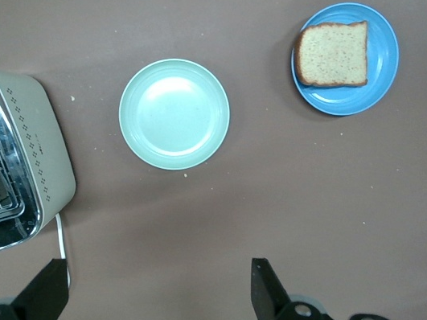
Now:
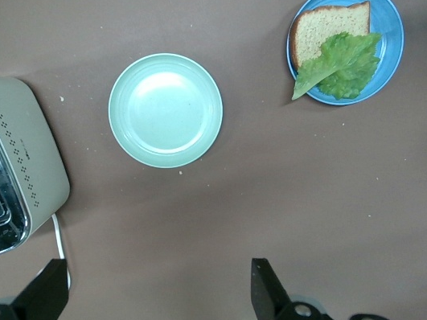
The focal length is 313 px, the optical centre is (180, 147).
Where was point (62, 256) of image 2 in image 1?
[63, 256]
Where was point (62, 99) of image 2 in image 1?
[72, 98]
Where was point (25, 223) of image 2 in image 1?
[37, 217]
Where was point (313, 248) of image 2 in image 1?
[310, 254]
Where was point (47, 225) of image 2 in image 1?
[51, 224]
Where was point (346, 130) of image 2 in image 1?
[344, 140]
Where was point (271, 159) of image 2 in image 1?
[273, 165]
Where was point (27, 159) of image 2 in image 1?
[41, 154]
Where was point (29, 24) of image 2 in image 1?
[45, 24]
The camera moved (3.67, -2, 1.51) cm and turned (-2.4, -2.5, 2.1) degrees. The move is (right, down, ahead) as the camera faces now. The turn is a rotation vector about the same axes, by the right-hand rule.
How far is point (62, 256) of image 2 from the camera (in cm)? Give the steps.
Same point in image 1: (63, 256)
Lens distortion: small
With the camera's turn undone = (63, 256) rotated by (2.4, 2.5, -2.1) degrees = (83, 244)
Shift in x = 83 − 62 = 21 px
Pixels from centre = 83 − 180 = -97 px
Depth = (focal length × move right − pixels from centre × move ahead) / shift = (313 × 3.67 − (-97) × 1.51) / 21 = (1148.71 − (-146.47)) / 21 = 1295.18 / 21 = 61.7 cm
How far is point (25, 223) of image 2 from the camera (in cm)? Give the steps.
Same point in image 1: (37, 217)
Lens distortion: small
With the camera's turn undone = (37, 217) rotated by (2.4, 2.5, -2.1) degrees = (57, 207)
Shift in x = 57 − 25 = 32 px
Pixels from centre = 57 − 180 = -123 px
Depth = (focal length × move right − pixels from centre × move ahead) / shift = (313 × 3.67 − (-123) × 1.51) / 32 = (1148.71 − (-185.73)) / 32 = 1334.44 / 32 = 41.7 cm
